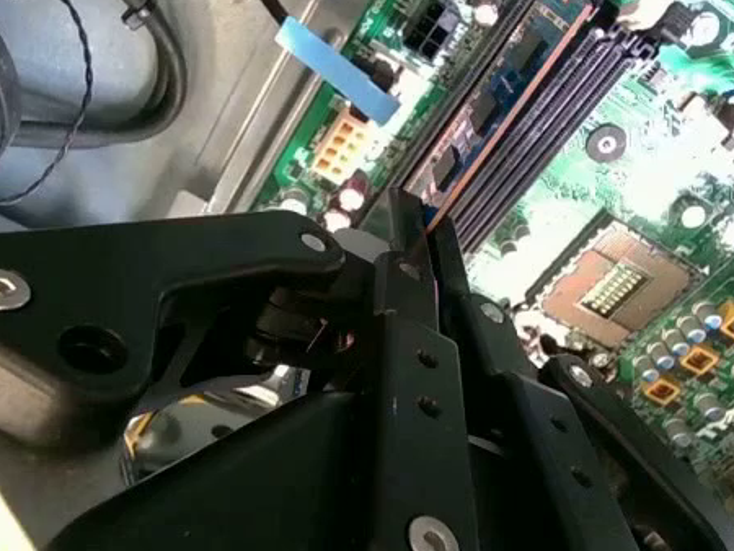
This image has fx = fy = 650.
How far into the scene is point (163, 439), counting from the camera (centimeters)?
28.5 centimeters

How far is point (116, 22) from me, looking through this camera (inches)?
7.4 inches

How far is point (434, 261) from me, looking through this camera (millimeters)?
136 millimeters

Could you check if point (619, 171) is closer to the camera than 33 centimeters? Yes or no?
Yes

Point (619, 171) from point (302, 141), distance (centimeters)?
9.7 centimeters

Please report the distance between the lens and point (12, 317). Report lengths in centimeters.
6.8 centimeters

